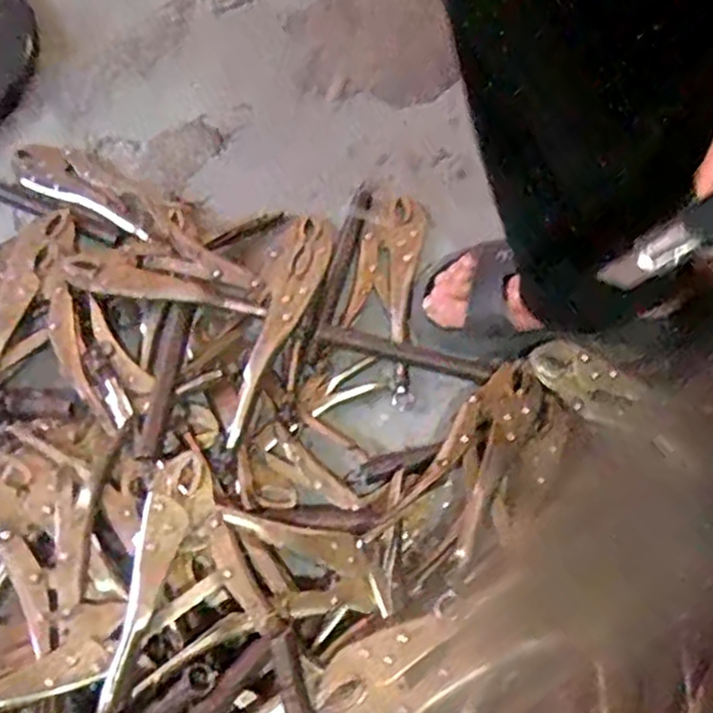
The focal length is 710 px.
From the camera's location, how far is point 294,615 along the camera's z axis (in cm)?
58.2

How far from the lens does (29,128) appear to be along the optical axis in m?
0.811

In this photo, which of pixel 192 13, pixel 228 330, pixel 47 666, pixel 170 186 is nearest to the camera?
pixel 47 666

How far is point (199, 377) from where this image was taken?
0.670 meters

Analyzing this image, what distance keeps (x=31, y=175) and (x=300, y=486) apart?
0.457 meters

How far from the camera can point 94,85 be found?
2.793 ft

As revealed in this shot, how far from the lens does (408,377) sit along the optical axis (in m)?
0.681

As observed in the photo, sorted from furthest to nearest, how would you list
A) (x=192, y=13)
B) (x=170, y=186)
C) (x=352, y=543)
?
(x=192, y=13) → (x=170, y=186) → (x=352, y=543)

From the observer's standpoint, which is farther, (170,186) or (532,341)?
(170,186)

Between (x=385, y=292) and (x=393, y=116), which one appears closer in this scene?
(x=385, y=292)

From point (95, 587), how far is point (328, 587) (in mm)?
185

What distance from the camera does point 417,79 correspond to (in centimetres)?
82.5

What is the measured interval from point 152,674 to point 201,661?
0.036 m

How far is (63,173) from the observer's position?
777mm

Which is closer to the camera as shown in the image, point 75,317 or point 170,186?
point 75,317

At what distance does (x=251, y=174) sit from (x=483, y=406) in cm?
36.4

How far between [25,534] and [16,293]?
233 mm

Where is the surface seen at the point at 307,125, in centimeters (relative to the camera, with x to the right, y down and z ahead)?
(-5.7, -26.7, 81.5)

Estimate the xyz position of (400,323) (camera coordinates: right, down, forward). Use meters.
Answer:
(0.045, -0.033, 0.703)

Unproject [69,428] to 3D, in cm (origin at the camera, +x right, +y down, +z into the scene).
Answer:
(-25.0, 6.3, 63.7)

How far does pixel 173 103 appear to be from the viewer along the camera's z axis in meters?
0.832

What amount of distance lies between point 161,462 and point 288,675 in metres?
0.195

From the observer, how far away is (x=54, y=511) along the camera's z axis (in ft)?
1.910
